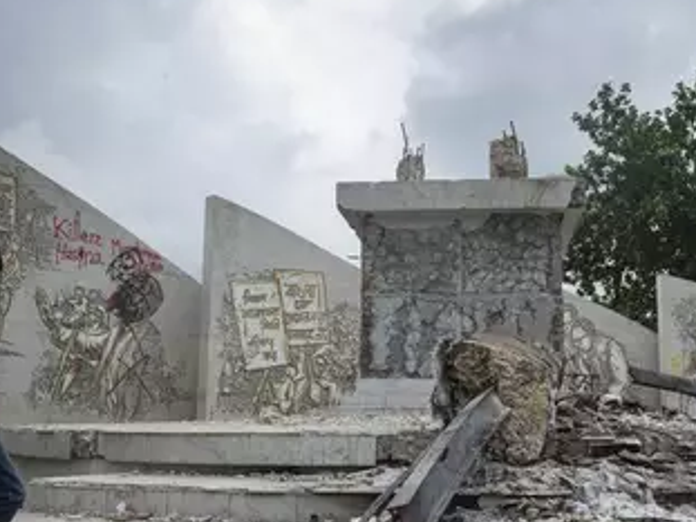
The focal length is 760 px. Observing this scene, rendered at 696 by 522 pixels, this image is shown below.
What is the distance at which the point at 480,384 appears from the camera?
4481 mm

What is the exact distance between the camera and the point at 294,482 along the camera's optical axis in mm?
4412

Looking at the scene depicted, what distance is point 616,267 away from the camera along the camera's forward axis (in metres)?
23.7

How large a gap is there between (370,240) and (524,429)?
2926 mm

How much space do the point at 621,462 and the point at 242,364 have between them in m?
11.5

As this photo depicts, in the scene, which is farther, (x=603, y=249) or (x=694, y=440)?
(x=603, y=249)

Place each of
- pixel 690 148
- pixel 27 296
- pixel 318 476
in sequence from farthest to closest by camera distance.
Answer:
pixel 690 148, pixel 27 296, pixel 318 476

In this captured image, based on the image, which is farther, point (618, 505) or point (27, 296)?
point (27, 296)

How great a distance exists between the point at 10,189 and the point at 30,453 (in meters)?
8.59

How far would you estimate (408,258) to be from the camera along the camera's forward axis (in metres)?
6.83

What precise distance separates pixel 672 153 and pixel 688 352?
25.2ft

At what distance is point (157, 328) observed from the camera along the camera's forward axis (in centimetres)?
1528

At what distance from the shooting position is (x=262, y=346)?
15.3 metres

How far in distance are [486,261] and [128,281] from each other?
9805 millimetres

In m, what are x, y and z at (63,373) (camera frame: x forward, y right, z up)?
(13.72, -4.73, -1.93)

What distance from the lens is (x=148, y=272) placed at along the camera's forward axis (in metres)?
15.3

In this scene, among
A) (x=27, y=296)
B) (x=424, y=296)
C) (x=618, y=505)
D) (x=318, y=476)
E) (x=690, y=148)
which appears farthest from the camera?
(x=690, y=148)

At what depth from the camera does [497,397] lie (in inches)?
171

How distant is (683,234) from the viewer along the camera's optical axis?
2099 cm

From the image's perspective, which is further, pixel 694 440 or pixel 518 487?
pixel 694 440

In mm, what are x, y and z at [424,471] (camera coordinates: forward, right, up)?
(3087, 318, -872)

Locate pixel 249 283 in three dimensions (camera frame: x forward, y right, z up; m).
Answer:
(15.47, -1.88, -0.46)

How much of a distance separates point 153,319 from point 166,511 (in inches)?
440
